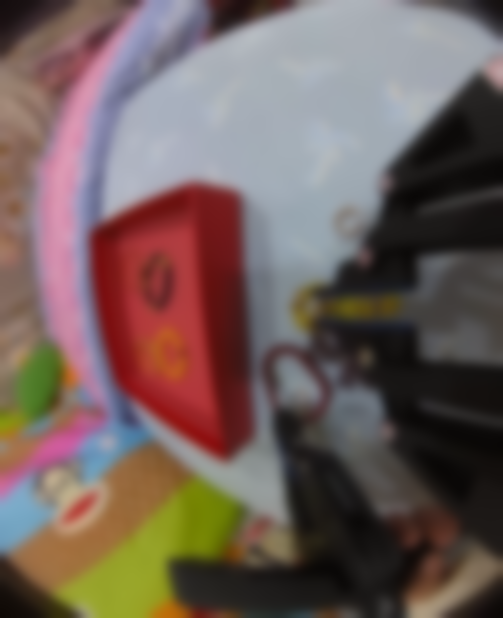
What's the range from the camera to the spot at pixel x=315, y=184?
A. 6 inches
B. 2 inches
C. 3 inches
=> A.
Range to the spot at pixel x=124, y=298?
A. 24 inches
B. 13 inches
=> B.
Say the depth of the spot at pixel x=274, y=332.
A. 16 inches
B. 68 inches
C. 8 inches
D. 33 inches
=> C.
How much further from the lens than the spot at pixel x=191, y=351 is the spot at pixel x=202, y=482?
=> 4 inches
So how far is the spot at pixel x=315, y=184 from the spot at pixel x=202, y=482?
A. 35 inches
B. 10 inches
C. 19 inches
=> C.
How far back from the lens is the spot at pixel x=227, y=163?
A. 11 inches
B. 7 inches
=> B.
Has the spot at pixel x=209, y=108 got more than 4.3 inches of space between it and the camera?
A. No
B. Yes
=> B.
